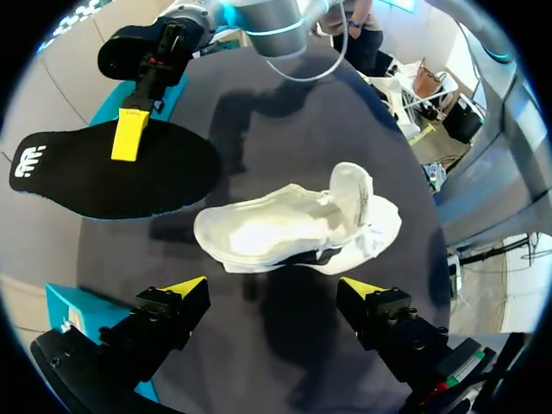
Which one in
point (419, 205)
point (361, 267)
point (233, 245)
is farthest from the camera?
point (419, 205)

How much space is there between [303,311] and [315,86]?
554mm

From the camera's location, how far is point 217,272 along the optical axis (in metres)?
0.273

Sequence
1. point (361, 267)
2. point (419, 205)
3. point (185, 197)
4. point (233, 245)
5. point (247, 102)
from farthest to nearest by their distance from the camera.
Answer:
point (247, 102)
point (419, 205)
point (361, 267)
point (233, 245)
point (185, 197)

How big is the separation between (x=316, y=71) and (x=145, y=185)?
2.072ft

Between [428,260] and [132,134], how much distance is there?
0.453 m

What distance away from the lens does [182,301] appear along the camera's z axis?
7.1 cm

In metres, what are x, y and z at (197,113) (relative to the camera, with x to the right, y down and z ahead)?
(-0.211, -0.270, 0.420)

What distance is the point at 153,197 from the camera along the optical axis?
0.367 ft

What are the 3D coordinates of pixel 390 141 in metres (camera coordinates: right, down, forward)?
(0.276, -0.168, 0.348)

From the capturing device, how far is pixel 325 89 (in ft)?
1.402

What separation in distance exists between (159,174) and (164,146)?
0.025m

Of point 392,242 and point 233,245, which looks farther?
point 392,242

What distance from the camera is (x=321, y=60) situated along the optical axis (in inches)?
20.14

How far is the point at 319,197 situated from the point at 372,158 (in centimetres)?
22.8

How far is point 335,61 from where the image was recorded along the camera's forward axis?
511mm

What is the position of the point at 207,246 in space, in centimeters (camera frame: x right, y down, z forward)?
(-7.3, 3.8, 18.8)

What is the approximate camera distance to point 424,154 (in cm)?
124.4

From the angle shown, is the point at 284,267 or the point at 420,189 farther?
the point at 420,189

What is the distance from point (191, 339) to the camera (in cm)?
23.1

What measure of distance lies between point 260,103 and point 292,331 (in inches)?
19.48

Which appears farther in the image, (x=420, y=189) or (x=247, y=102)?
(x=247, y=102)

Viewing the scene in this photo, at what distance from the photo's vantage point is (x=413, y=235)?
26.8cm
